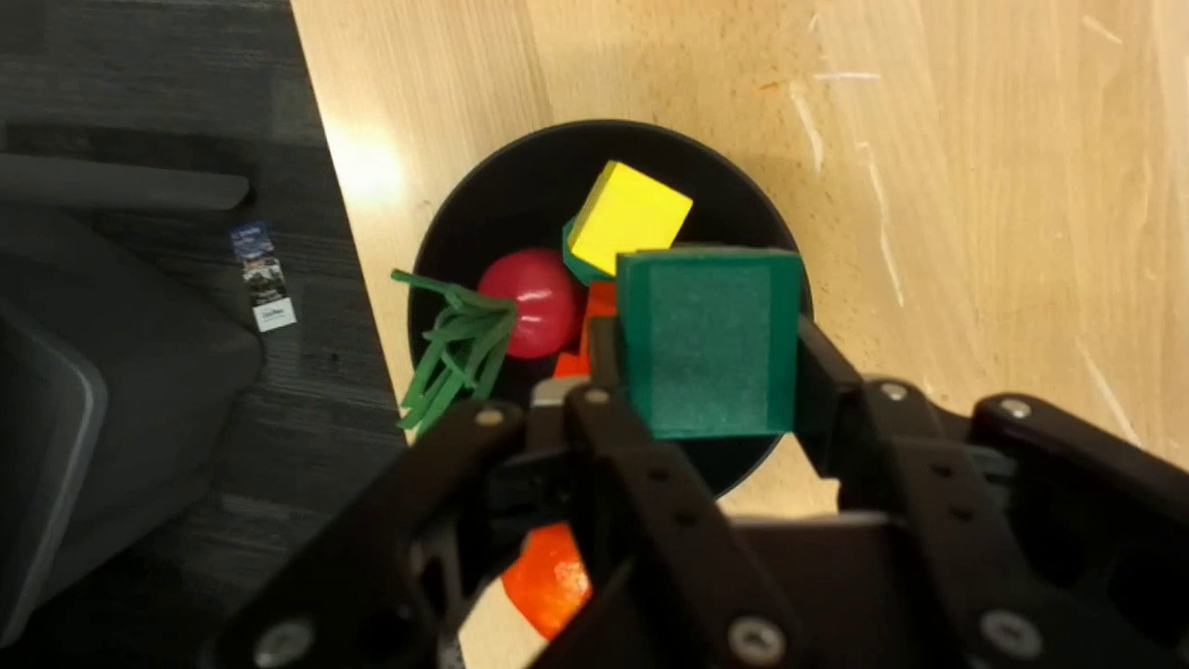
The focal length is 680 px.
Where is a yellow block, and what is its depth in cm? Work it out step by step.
Position in the image: (633, 212)
Opposite edges: (602, 271), (651, 179)
Size in pixels = sqrt((651 - 602)^2 + (271 - 179)^2) = 104 px
Real size ≈ 4.0 cm
Distance from the camera = focal length * real size / size in pixels = 680 * 4.0 / 104 = 26.2 cm
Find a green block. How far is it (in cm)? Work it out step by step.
Position in the image: (708, 300)
Opposite edges: (708, 247), (715, 435)
Size in pixels = sqrt((715 - 708)^2 + (435 - 247)^2) = 188 px
Real size ≈ 4.2 cm
Distance from the camera = focal length * real size / size in pixels = 680 * 4.2 / 188 = 15.2 cm
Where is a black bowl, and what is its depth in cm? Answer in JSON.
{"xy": [505, 212], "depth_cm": 31.9}
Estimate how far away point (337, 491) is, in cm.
141.3
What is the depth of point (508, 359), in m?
0.321
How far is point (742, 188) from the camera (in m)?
0.268
